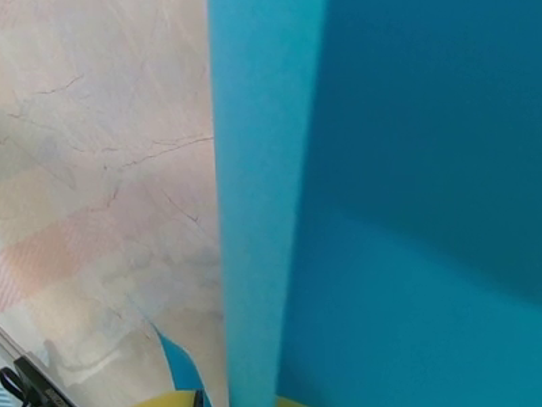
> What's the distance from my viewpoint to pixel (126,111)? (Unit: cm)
16.3 centimeters.
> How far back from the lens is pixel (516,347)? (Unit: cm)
8.2 centimeters.
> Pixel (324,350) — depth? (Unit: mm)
106 millimeters.
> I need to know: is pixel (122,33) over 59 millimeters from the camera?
Yes.
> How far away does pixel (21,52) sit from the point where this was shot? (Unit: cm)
19.9 centimeters.
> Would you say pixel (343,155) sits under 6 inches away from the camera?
Yes.
